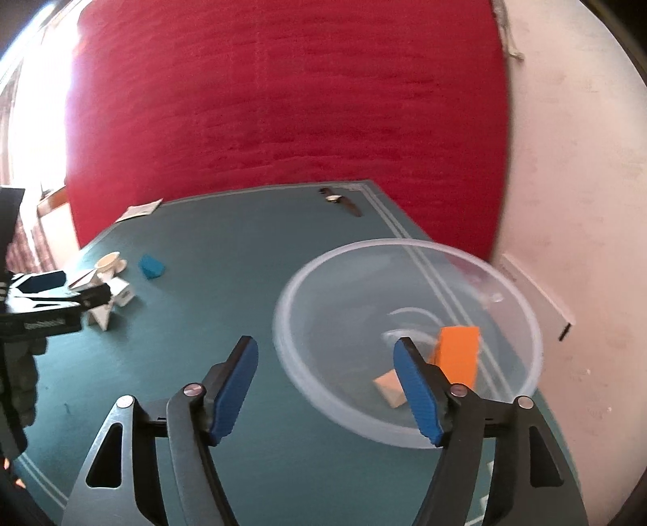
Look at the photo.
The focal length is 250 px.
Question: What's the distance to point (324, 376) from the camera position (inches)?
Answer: Approx. 7.0 inches.

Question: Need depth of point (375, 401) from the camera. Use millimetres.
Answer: Approx. 158 millimetres.

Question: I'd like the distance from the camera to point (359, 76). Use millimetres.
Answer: Approx. 511 millimetres.

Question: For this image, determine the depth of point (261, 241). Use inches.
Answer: Approx. 14.6 inches.

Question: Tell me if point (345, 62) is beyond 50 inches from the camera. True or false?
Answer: False.

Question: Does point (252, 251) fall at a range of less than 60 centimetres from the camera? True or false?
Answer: True.

